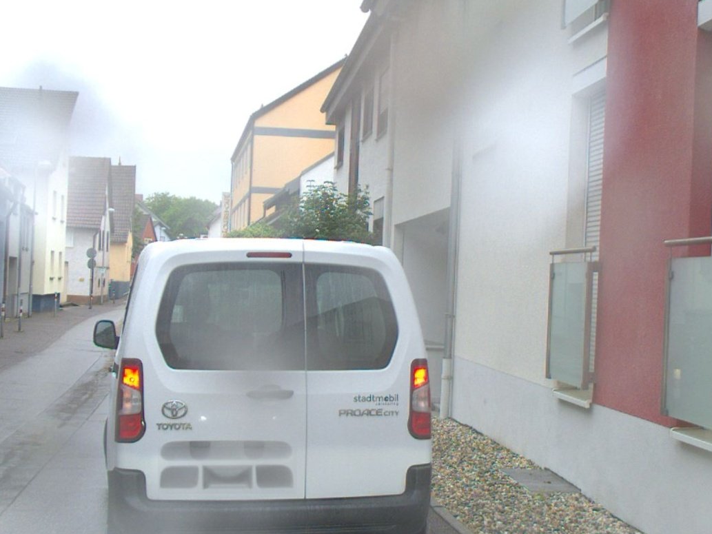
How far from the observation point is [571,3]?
378 inches

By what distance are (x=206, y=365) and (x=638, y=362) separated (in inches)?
136

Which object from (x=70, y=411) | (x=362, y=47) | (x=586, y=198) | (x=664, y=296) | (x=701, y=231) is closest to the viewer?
(x=70, y=411)

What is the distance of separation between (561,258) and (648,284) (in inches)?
81.0

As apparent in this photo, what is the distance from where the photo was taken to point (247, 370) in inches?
224

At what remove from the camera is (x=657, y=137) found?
7.59m

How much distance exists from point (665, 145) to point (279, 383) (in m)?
3.28

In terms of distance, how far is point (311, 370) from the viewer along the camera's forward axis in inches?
228

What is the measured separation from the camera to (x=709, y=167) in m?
6.93

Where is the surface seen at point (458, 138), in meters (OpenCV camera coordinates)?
(1.28, -1.52, 13.92)

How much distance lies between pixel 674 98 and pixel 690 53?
0.32 m

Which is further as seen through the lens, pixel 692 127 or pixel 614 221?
pixel 614 221

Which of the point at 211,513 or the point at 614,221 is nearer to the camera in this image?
the point at 211,513

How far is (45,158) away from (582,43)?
151 ft

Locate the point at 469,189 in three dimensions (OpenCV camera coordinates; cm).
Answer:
(139, -91, 1366)

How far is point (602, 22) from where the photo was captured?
8.78 m

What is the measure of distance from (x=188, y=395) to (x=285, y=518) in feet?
2.54

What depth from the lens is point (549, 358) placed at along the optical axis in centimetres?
994

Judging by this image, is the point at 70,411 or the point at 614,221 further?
the point at 614,221

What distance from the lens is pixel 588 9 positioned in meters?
9.39

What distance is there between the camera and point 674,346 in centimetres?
702

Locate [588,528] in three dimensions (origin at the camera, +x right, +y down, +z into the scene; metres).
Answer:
(1.60, 1.71, 7.62)

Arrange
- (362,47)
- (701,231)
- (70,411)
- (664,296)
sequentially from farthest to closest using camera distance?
(362,47) > (664,296) > (701,231) > (70,411)
